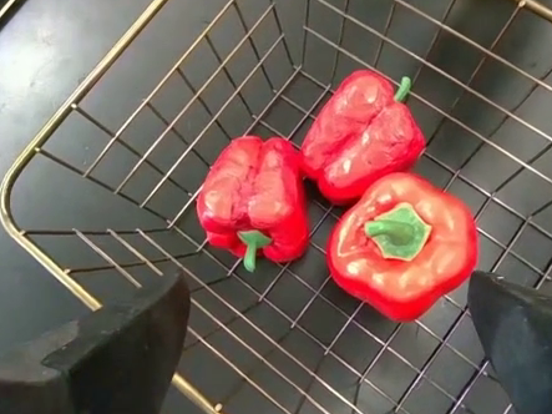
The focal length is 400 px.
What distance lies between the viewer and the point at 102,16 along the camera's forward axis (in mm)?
348

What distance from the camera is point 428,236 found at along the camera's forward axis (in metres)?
0.199

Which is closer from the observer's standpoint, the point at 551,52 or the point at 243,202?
the point at 243,202

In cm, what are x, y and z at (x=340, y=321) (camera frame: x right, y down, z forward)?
(4.4, 7.8, 27.1)

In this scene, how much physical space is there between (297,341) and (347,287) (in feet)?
0.271

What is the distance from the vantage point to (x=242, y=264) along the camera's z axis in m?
0.289

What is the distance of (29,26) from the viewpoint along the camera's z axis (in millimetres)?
355

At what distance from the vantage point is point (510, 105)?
288 mm

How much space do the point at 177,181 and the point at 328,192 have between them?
0.124 meters

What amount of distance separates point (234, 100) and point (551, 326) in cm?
27.7

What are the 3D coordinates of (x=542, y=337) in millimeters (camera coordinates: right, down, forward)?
(52, 26, 75)

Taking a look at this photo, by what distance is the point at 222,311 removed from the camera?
28.3cm

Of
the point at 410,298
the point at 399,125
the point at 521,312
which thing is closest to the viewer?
the point at 521,312

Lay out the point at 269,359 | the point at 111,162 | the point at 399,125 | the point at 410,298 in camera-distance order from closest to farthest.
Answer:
the point at 410,298 < the point at 399,125 < the point at 269,359 < the point at 111,162

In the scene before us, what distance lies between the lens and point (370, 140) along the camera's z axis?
23.0 centimetres

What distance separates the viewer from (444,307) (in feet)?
0.866

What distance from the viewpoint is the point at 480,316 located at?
9.7 centimetres

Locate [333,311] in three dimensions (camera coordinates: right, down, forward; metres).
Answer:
(0.039, 0.071, 0.273)

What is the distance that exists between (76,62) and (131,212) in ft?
0.457

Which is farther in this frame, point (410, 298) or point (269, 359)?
point (269, 359)

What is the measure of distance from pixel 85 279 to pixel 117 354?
257 mm

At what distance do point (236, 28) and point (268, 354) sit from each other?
0.253 metres

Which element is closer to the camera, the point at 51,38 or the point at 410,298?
the point at 410,298
